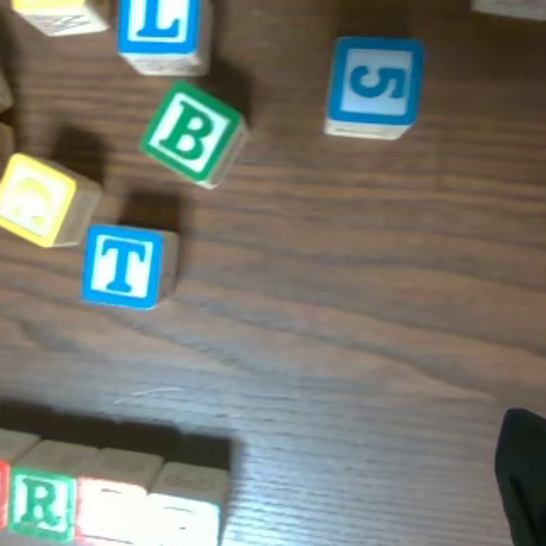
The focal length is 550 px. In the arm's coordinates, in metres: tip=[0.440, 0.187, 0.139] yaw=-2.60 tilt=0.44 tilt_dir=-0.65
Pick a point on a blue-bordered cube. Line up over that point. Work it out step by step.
Blue-bordered cube: pixel (129, 281)
Going straight down, the gripper lands at: (266, 346)
Offset right in the image ≈ -0.051 m
Offset up in the image ≈ 0.030 m
Image right, in the arm's axes = (cos(yaw), sin(yaw)) = (cos(-2.60), sin(-2.60)) = (-0.857, -0.516)
Image up, in the arm's axes = (-sin(yaw), cos(yaw)) = (0.516, -0.857)
Move = offset right * image right + offset up * image up = -0.051 * (-0.857, -0.516) + 0.030 * (0.516, -0.857) = (0.059, 0.001) m
Target = tip + move = (0.440, 0.187) + (0.059, 0.001) = (0.499, 0.188) m
Length of the move = sqrt(0.059^2 + 0.001^2) = 0.059 m
Lined up already (within 0.02 m)? 0.059 >= 0.02, so no
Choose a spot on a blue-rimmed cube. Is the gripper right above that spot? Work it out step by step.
Blue-rimmed cube: pixel (376, 80)
Going straight down, the gripper lands at: (266, 346)
Offset right in the image ≈ 0.040 m
Offset up in the image ≈ 0.102 m
Image right, in the arm's axes = (cos(yaw), sin(yaw)) = (cos(-2.60), sin(-2.60)) = (-0.857, -0.516)
Image up, in the arm's axes = (-sin(yaw), cos(yaw)) = (0.516, -0.857)
Move = offset right * image right + offset up * image up = 0.040 * (-0.857, -0.516) + 0.102 * (0.516, -0.857) = (0.018, -0.108) m
Target = tip + move = (0.440, 0.187) + (0.018, -0.108) = (0.458, 0.079) m
Length of the move = sqrt(0.018^2 + (-0.108)^2) = 0.109 m
Lined up (within 0.02 m)? 0.109 >= 0.02, so no
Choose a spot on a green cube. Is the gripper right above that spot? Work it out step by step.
Green cube: pixel (196, 134)
Going straight down, the gripper lands at: (266, 346)
Offset right in the image ≈ -0.025 m
Offset up in the image ≈ 0.085 m
Image right, in the arm's axes = (cos(yaw), sin(yaw)) = (cos(-2.60), sin(-2.60)) = (-0.857, -0.516)
Image up, in the arm's axes = (-sin(yaw), cos(yaw)) = (0.516, -0.857)
Move = offset right * image right + offset up * image up = -0.025 * (-0.857, -0.516) + 0.085 * (0.516, -0.857) = (0.065, -0.060) m
Target = tip + move = (0.440, 0.187) + (0.065, -0.060) = (0.505, 0.127) m
Length of the move = sqrt(0.065^2 + (-0.060)^2) = 0.088 m
Lined up (within 0.02 m)? 0.088 >= 0.02, so no
